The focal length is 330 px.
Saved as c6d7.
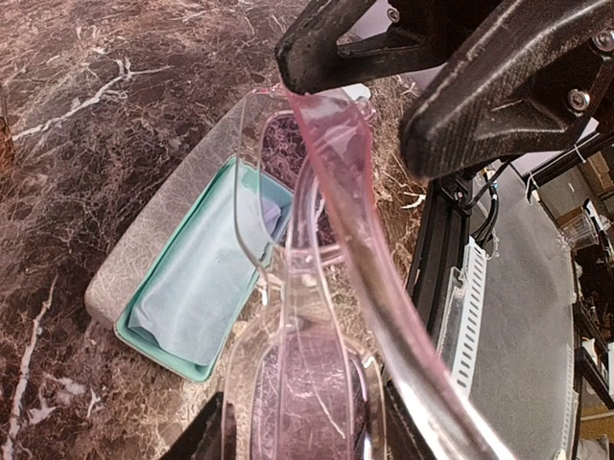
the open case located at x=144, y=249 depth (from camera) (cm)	12.4
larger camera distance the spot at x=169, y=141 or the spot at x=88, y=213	spot at x=169, y=141
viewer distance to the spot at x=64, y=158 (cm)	19.5
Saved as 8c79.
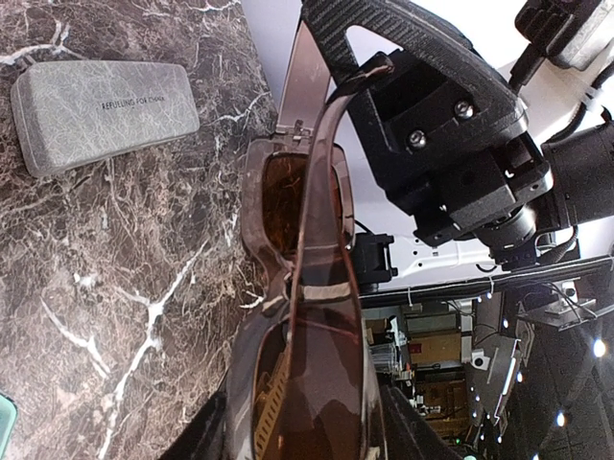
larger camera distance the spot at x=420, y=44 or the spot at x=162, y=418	spot at x=162, y=418
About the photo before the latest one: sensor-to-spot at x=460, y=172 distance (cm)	43.1
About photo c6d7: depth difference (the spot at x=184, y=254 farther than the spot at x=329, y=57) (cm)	10.6
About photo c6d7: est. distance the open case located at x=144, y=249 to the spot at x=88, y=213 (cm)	10.7
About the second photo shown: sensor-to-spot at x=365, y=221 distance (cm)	70.2
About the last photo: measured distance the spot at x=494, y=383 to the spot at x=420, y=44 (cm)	77.6
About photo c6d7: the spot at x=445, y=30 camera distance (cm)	10.4
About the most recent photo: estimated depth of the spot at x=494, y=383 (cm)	60.7
